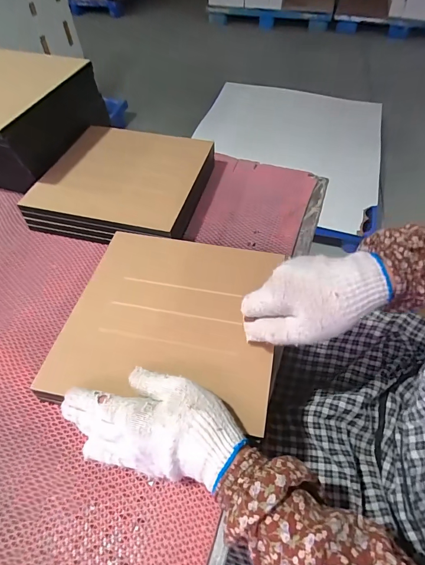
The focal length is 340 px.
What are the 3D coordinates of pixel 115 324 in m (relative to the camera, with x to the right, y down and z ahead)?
(-0.113, 0.050, 0.400)

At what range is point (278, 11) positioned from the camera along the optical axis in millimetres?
2093

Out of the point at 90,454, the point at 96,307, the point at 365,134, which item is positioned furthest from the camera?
the point at 365,134

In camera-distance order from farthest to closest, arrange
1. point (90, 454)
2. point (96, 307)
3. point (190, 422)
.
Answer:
point (96, 307) > point (90, 454) > point (190, 422)

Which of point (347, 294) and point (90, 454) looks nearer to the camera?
point (347, 294)

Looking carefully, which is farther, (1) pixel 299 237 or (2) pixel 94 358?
(1) pixel 299 237

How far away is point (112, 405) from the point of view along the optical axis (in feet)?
1.01

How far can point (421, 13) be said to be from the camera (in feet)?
6.74

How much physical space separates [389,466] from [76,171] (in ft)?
2.00

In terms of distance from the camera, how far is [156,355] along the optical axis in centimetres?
37.6

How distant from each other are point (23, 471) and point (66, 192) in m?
0.38

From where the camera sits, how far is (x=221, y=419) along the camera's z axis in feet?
0.98

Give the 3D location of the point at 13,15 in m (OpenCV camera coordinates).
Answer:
(-0.746, -1.003, 1.330)

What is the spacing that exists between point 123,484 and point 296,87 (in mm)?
1877

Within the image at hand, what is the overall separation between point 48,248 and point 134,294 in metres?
0.20

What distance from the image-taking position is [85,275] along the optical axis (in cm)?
49.6

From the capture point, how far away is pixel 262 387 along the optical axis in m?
0.35

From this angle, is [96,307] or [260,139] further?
[260,139]

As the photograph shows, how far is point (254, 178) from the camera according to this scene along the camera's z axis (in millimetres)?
621

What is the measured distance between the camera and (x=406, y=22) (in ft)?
6.60

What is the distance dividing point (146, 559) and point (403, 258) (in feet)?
1.15

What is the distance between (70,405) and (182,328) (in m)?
0.14

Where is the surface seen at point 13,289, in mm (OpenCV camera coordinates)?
(-278, 10, 481)
